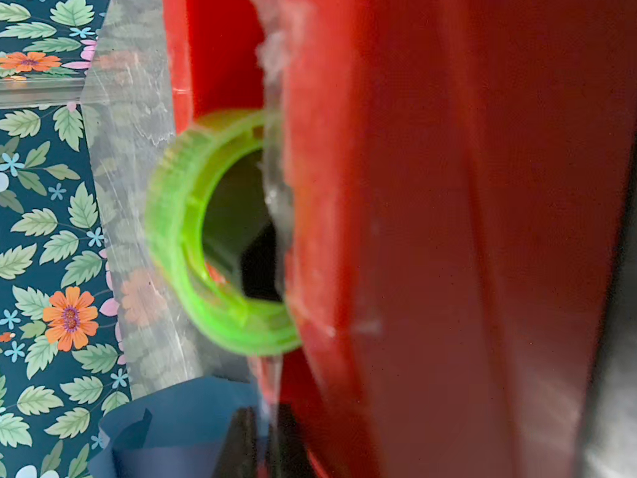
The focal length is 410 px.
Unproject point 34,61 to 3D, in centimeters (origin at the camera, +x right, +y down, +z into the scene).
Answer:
(-42.8, -25.2, 54.3)

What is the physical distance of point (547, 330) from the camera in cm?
7.9

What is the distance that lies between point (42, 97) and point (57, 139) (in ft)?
0.24

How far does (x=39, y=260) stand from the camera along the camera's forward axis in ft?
2.23

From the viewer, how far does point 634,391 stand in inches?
3.69

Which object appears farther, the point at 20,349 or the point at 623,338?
the point at 20,349

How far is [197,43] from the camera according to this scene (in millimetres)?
69

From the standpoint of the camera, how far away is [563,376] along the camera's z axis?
0.286 feet

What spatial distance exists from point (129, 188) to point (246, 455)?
1.341 feet

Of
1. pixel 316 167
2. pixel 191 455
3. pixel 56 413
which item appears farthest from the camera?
pixel 56 413

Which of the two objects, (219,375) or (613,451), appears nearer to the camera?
(613,451)

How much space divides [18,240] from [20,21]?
377mm

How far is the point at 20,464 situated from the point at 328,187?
890mm

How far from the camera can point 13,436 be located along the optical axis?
669 millimetres

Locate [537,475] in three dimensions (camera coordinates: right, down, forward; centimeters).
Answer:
(4.2, 4.3, 9.4)

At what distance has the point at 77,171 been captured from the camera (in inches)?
27.78

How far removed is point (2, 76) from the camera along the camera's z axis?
1.883 feet

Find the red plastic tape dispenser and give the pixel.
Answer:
(439, 154)
